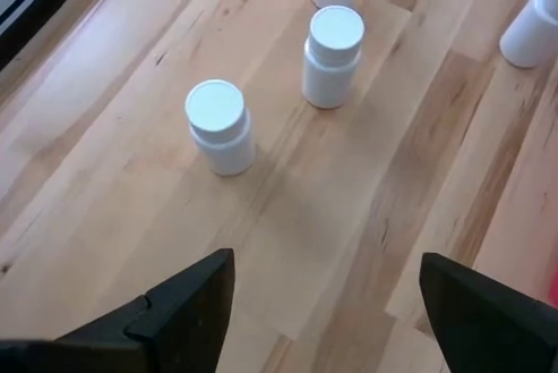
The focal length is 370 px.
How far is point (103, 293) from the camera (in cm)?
25.4
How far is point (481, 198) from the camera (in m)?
0.282
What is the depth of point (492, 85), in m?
0.311
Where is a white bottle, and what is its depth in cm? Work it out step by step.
Location: (334, 40)
Endpoints: (304, 50), (357, 63)
Span in the image = √((357 - 304)² + (63 - 50)²) = 55 px
Real span ≈ 3.7 cm
Distance = focal length × real span / span in the image = 370 × 3.7 / 55 = 24.9 cm
